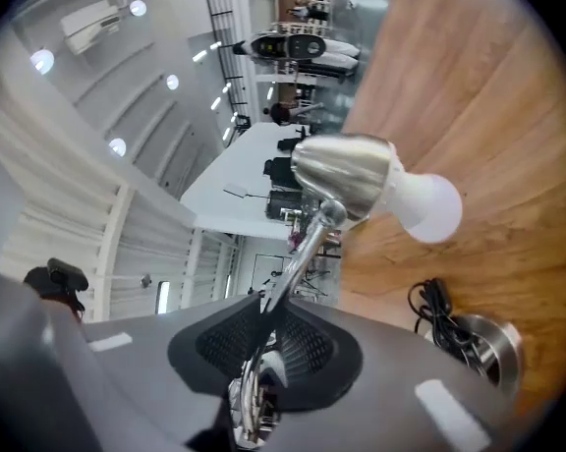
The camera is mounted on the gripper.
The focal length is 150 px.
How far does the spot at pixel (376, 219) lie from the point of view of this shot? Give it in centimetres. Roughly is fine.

38 centimetres.

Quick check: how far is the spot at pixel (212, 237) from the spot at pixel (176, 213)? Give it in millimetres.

1598 millimetres.

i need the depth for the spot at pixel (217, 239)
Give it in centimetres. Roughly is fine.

391 centimetres.

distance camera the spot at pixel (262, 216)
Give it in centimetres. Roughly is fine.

315 centimetres.

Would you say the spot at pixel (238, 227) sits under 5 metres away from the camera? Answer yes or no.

Yes.

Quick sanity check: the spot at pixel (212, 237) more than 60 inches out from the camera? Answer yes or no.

Yes.

